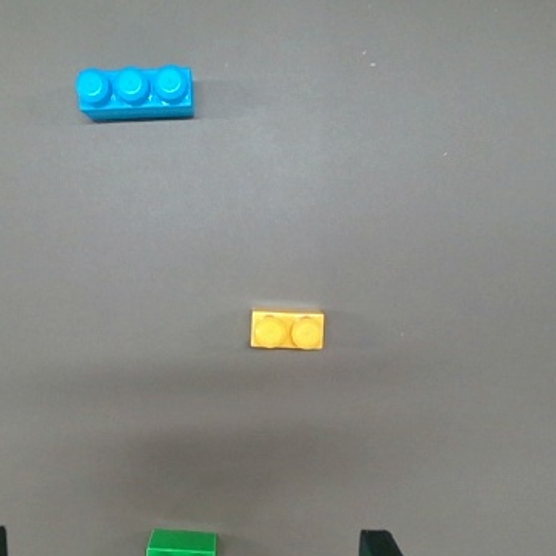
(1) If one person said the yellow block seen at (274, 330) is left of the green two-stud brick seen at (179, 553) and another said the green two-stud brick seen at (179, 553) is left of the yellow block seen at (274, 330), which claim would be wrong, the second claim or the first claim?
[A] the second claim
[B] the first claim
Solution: [B]
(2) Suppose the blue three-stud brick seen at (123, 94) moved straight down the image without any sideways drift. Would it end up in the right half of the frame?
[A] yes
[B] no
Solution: [B]
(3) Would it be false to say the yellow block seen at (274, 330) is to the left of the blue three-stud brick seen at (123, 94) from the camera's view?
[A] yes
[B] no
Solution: [A]
